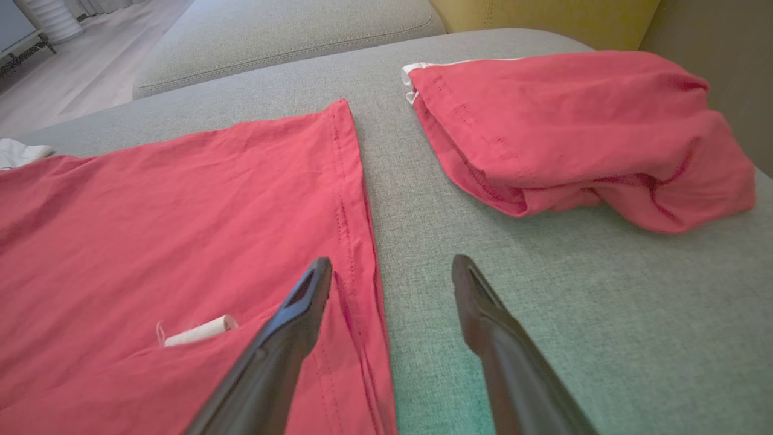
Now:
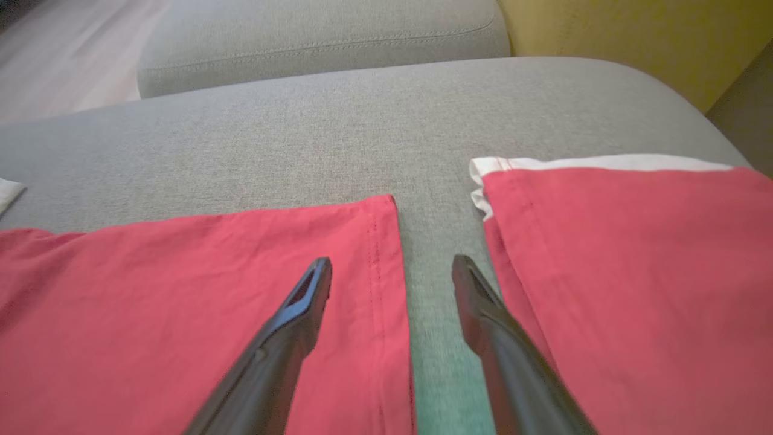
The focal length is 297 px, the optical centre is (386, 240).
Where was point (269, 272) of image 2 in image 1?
[255, 157]
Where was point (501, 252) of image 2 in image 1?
[427, 117]
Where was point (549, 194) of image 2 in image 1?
[454, 71]
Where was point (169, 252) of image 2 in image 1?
[177, 154]
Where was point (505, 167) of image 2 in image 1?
[424, 66]
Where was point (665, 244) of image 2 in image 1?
[532, 79]
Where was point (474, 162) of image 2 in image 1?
[404, 69]
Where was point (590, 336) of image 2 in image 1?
[480, 127]
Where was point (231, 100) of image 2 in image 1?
[218, 81]
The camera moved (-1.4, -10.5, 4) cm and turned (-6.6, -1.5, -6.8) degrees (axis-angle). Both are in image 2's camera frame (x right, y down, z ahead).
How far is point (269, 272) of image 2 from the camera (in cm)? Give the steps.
Same point in image 1: (255, 157)
Lens distortion: small
Without the rotation = (255, 157) rotated by (6.6, 1.5, 6.8) degrees = (272, 105)
Parallax in y = 105 - 272 = -167 px
Pixels from centre = 105 - 240 = -135 px
Depth = (focal length × move down - pixels from centre × move ahead) / parallax = (297 × (-10.5) - (-135) × 4) / (-167) = (-3118.5 - (-540)) / (-167) = -2578.5 / (-167) = 15.4 cm
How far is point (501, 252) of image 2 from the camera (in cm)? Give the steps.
Same point in image 1: (427, 117)
Lens distortion: small
Without the rotation = (427, 117) rotated by (6.6, 1.5, 6.8) degrees = (455, 81)
Parallax in y = 81 - 252 = -171 px
Pixels from centre = 81 - 240 = -159 px
Depth = (focal length × move down - pixels from centre × move ahead) / parallax = (297 × (-10.5) - (-159) × 4) / (-171) = (-3118.5 - (-636)) / (-171) = -2482.5 / (-171) = 14.5 cm
